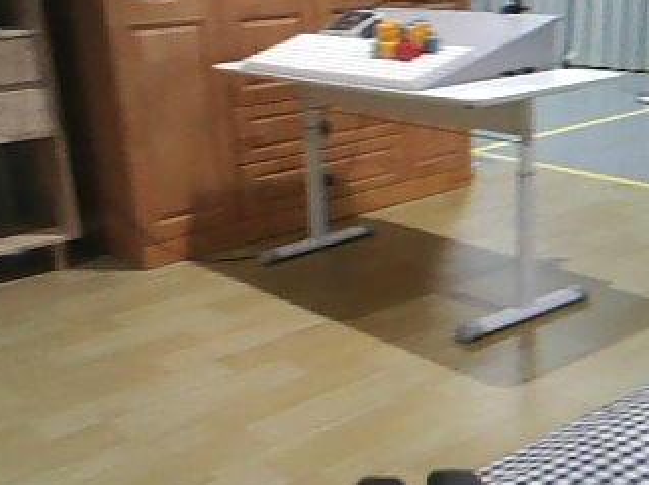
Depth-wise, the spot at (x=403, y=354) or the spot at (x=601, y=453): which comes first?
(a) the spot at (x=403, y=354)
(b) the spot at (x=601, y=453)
b
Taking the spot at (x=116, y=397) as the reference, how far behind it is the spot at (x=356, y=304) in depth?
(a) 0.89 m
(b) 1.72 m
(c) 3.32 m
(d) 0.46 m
d
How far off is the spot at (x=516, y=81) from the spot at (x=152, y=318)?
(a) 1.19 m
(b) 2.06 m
a
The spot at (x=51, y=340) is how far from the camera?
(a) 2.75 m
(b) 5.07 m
a
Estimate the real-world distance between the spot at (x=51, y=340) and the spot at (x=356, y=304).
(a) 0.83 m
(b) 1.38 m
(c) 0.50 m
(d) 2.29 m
a
